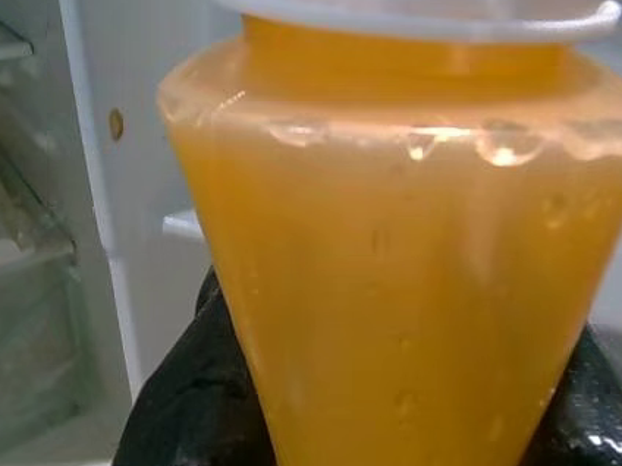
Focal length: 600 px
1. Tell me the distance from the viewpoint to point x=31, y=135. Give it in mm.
512
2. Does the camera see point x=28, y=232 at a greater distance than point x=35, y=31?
yep
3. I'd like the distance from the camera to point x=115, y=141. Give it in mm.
286
